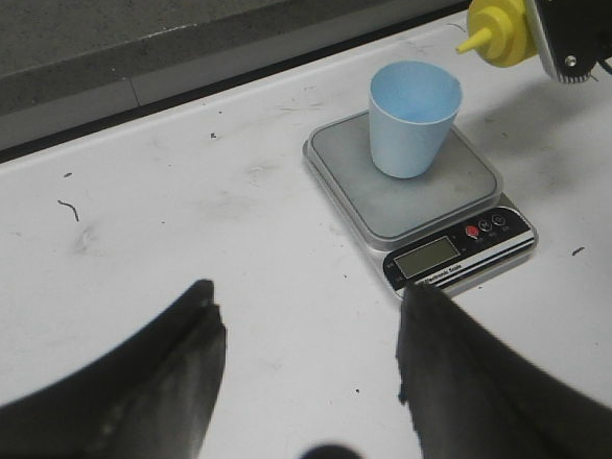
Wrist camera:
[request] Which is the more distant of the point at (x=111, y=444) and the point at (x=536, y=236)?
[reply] The point at (x=536, y=236)
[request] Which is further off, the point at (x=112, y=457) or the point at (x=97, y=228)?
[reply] The point at (x=97, y=228)
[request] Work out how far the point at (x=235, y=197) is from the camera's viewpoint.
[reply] Approx. 0.50 m
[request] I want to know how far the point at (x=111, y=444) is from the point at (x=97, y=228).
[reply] Approx. 0.44 m
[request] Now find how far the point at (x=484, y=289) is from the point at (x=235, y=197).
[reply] Approx. 0.24 m
